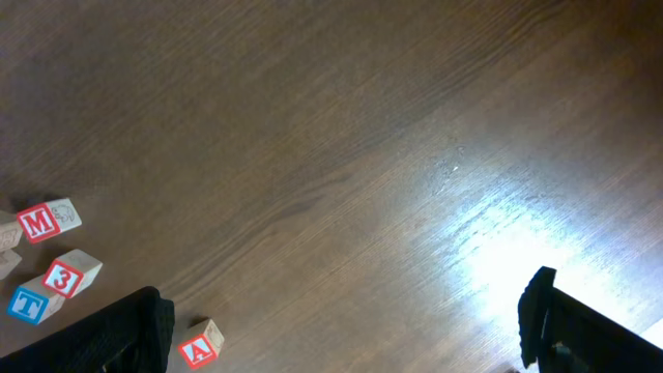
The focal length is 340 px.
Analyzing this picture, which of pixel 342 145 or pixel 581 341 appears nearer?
pixel 581 341

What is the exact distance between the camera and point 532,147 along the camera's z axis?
1.188ft

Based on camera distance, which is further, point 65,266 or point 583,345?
point 65,266

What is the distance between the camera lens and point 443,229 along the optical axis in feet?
1.201

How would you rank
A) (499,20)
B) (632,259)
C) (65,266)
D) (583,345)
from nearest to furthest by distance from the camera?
(583,345) < (65,266) < (499,20) < (632,259)

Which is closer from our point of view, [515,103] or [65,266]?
[65,266]

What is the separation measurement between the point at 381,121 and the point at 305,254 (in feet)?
0.526

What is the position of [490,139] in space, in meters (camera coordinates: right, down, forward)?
(0.173, -0.049, 0.357)

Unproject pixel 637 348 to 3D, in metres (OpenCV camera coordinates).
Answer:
(0.056, 0.029, 0.060)

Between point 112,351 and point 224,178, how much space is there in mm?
280

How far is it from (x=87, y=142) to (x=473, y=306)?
1.454 ft

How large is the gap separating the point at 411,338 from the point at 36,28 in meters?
0.491

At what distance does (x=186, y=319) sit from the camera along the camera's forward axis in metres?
0.357

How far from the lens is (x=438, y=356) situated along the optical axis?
15.21 inches

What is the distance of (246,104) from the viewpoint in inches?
13.12

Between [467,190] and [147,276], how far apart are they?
1.150ft

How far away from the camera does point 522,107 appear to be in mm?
355

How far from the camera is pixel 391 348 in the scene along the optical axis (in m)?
0.380

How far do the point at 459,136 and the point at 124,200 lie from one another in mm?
350

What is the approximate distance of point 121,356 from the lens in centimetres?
7.6

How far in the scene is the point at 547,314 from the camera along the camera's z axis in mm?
81

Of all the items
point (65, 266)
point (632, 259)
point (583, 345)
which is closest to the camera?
point (583, 345)

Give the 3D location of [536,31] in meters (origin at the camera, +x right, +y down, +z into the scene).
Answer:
(0.216, -0.160, 0.346)
